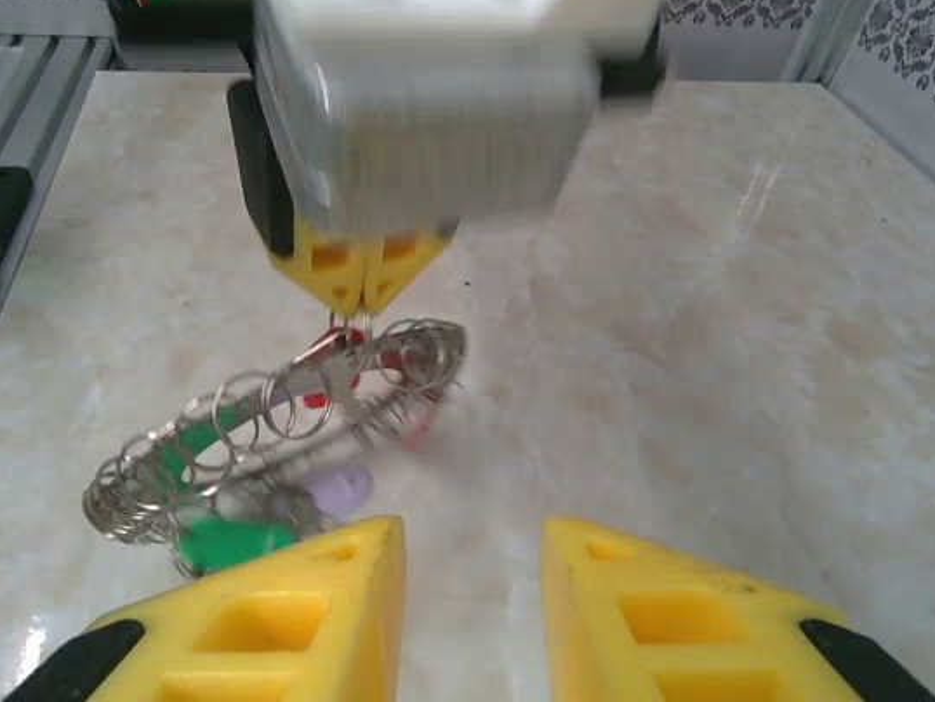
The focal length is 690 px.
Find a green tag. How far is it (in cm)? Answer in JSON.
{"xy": [218, 544], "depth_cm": 27.4}
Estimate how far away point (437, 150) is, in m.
0.089
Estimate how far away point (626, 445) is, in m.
0.355
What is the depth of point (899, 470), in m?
0.364
